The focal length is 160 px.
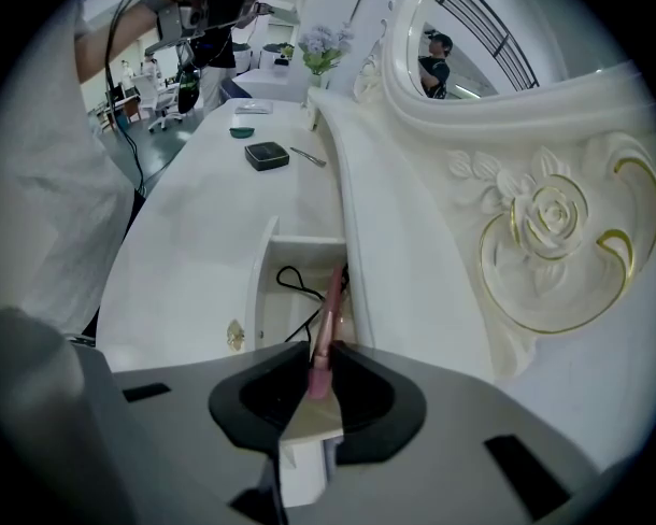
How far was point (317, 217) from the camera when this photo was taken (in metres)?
0.232

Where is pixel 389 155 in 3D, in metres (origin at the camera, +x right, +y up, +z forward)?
(0.095, 0.165, 0.216)

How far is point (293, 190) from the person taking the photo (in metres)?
0.242

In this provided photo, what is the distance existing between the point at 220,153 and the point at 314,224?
240mm

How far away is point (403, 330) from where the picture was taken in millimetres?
99

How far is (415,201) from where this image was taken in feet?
0.567

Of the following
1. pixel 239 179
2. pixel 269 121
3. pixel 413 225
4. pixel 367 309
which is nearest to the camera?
pixel 367 309

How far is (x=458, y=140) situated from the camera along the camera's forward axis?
0.128m

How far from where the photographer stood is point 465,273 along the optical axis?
143 millimetres

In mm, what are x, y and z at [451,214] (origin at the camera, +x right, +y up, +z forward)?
(143, 56, 159)

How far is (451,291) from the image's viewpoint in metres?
0.128

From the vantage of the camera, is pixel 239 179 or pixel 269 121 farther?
pixel 269 121

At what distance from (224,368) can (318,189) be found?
26.5 centimetres

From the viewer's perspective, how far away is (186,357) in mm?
111

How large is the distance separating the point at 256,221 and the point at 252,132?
25.9cm

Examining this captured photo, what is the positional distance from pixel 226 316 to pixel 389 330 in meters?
0.146

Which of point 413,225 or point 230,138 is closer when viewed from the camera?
point 413,225
